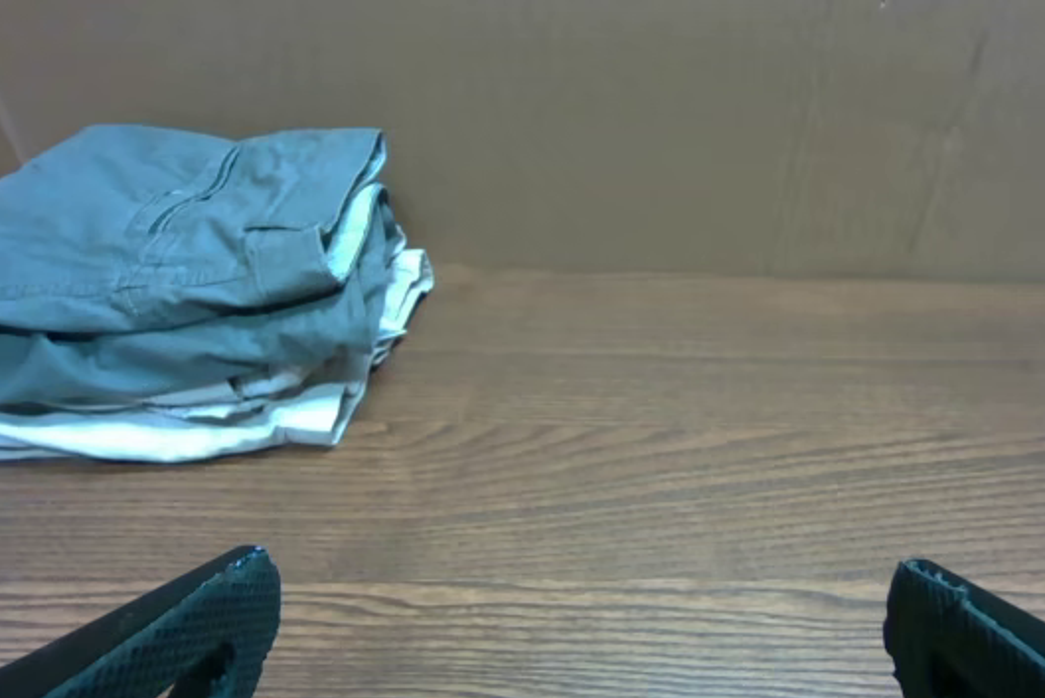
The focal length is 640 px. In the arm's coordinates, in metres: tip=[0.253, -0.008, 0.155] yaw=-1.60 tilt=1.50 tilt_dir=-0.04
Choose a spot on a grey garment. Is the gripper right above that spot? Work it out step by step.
Grey garment: pixel (147, 285)
Where the gripper would land: below the picture
Error right in the picture ≈ -0.228 m
Error up in the picture ≈ 0.245 m
Picture right, in the arm's axes = (cos(yaw), sin(yaw)) = (cos(-1.60), sin(-1.60)) = (-0.029, -1.000)
Picture up, in the arm's axes = (-sin(yaw), cos(yaw)) = (1.000, -0.029)
Move = error right × picture right + error up × picture up = -0.228 × (-0.029, -1.000) + 0.245 × (1.000, -0.029) = (0.252, 0.221) m
New position = tip + move = (0.253, -0.008) + (0.252, 0.221) = (0.505, 0.213) m
Distance to move = √(0.252² + 0.221²) = 0.335 m
Lined up (within 0.02 m)? 0.335 ≥ 0.02, so no
